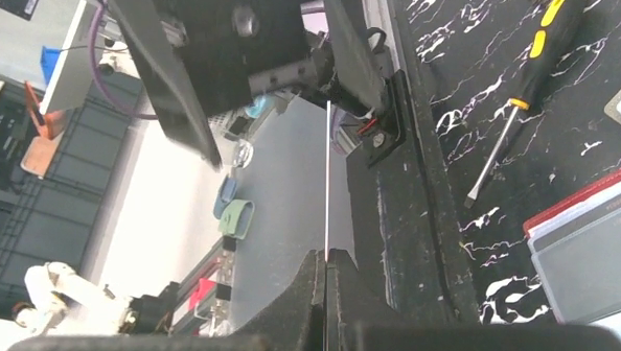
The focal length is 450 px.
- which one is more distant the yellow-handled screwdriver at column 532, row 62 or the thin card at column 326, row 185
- The thin card.
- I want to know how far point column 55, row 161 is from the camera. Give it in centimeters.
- 243 centimetres.
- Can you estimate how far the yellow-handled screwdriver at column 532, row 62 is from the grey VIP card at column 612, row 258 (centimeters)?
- 19 centimetres.
